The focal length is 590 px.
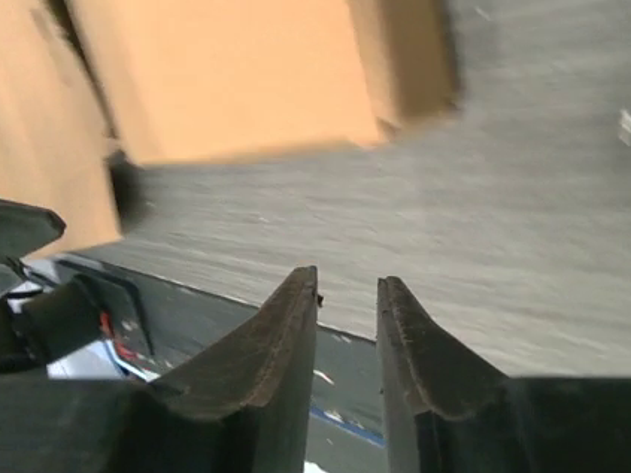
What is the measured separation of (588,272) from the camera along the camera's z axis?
17.7 centimetres

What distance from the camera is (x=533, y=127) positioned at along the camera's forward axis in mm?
171

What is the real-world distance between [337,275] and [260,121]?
94 millimetres

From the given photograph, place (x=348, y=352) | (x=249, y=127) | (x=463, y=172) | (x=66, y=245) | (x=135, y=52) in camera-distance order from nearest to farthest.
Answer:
(x=463, y=172) < (x=249, y=127) < (x=135, y=52) < (x=348, y=352) < (x=66, y=245)

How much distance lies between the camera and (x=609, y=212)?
0.16 m

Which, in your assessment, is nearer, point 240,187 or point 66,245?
point 240,187

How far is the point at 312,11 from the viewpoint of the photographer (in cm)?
17.1

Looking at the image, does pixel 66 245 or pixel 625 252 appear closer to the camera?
pixel 625 252

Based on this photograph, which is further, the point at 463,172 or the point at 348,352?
the point at 348,352

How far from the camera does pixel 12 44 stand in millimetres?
479

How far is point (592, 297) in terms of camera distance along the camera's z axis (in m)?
0.18

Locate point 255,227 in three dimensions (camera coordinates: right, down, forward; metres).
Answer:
(-0.032, -0.005, 0.317)

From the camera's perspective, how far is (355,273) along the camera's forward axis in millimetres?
268

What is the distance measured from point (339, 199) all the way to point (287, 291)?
13.2 centimetres

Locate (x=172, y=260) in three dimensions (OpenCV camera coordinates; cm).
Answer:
(-10.1, 1.6, 42.2)

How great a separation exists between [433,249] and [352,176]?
46mm

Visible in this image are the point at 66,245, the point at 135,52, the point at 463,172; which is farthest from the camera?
the point at 66,245

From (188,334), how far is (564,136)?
1.139 ft

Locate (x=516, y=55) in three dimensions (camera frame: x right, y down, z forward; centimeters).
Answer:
(5.9, -5.3, 16.5)

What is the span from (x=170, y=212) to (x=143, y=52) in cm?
14.9

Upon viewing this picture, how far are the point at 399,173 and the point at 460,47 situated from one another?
5.7 cm

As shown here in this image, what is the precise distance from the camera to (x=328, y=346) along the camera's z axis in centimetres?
31.0

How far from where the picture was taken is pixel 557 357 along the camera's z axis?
0.655 feet
